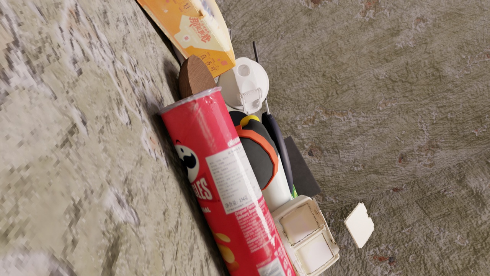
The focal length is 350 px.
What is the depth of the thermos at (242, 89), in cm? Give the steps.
Edge pixels: (254, 60), (232, 108)
Real span across the view ≈ 10.7 cm
Apparent span = √((254 − 232)² + (108 − 60)²) = 53 px
Distance = focal length × real span / apparent span = 350 × 10.7 / 53 = 70.7 cm
